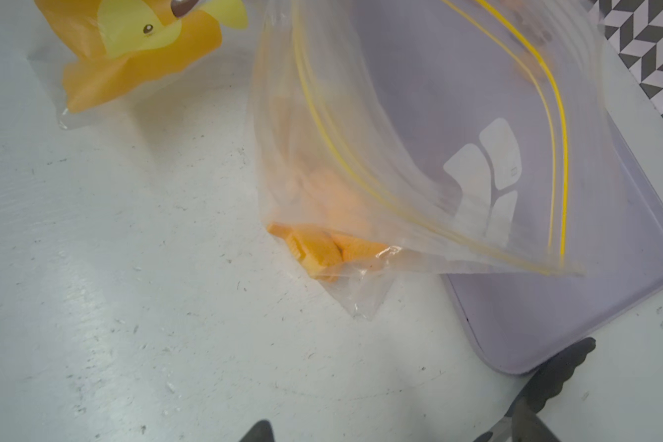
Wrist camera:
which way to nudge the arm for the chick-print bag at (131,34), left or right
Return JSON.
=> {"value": "left"}
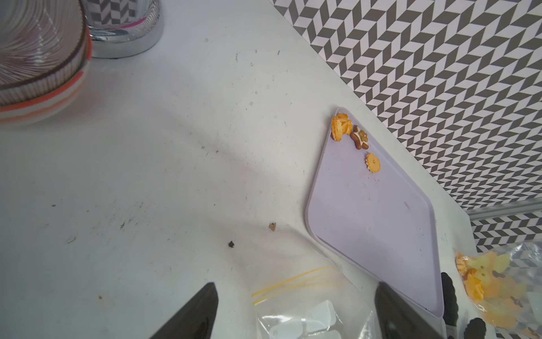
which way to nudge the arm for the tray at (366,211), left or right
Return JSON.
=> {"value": "right"}
